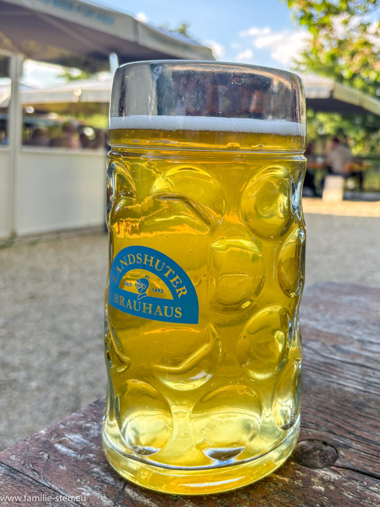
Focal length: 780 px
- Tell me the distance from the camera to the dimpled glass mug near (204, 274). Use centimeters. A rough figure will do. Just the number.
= 36
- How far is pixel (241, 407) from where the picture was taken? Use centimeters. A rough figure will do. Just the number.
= 37
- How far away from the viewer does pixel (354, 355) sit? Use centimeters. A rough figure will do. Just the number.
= 53
